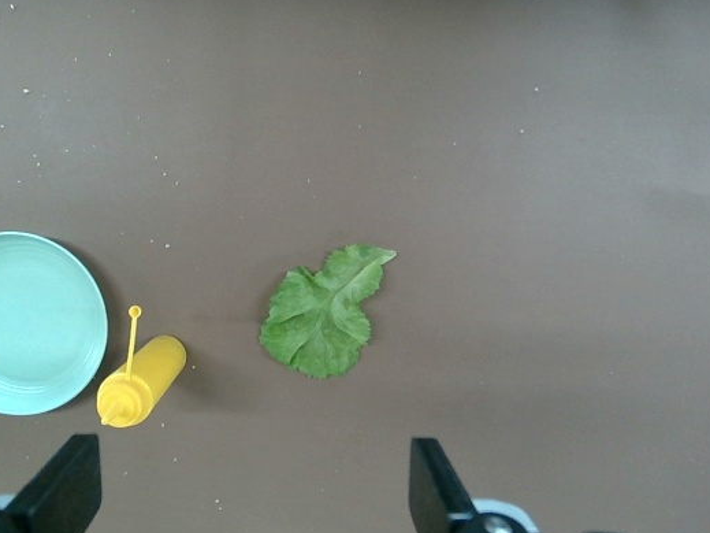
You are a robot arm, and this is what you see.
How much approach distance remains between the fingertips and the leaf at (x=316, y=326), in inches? Close to 16.0 inches.
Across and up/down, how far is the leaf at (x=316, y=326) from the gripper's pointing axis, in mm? Move the gripper 38 millimeters to the right and 63 millimeters down.
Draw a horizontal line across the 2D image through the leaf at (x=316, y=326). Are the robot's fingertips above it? No.
